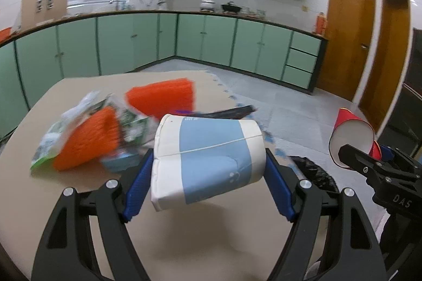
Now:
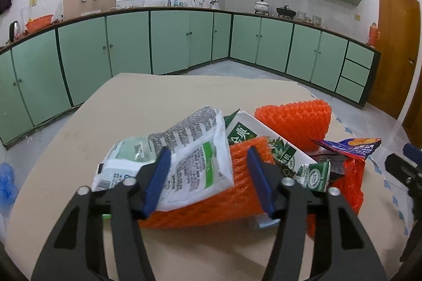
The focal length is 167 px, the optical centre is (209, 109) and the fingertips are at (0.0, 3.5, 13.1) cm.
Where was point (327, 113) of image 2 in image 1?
[186, 87]
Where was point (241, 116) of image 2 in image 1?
[112, 97]
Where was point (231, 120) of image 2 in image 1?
[105, 101]
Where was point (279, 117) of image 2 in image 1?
[142, 94]
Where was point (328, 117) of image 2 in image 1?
[187, 90]
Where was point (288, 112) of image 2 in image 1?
[148, 89]
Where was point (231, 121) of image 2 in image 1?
[105, 102]
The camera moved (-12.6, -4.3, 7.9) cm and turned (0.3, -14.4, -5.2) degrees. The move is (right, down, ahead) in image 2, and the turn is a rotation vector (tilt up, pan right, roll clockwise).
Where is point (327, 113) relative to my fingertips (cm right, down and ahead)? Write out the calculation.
In image 1: (186, 87)
Lens distortion: too large to triangulate
Depth by eye: about 18.2 cm
Right of the camera: about 15.7 cm
Down from the camera: about 0.5 cm
From the fingertips = (right, down, depth) - fingertips = (15.7, 0.5, 18.2) - (0.0, 3.5, 13.1) = (15.7, -3.0, 5.1) cm
Is that point where the fingertips would close? no
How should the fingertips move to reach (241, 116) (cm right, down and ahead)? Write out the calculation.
In image 1: (112, 97)
Lens distortion: too large to triangulate
Depth by eye: about 18.0 cm
Right of the camera = (x - centre x) * depth / focal length = (241 - 209) * 18.0 / 167 = 3.4 cm
Down from the camera = (y - centre y) * depth / focal length = (116 - 109) * 18.0 / 167 = 0.8 cm
From the fingertips = (right, down, depth) - fingertips = (3.4, 0.8, 18.0) - (0.0, 3.5, 13.1) = (3.4, -2.7, 4.9) cm
Is that point where the fingertips would close? no
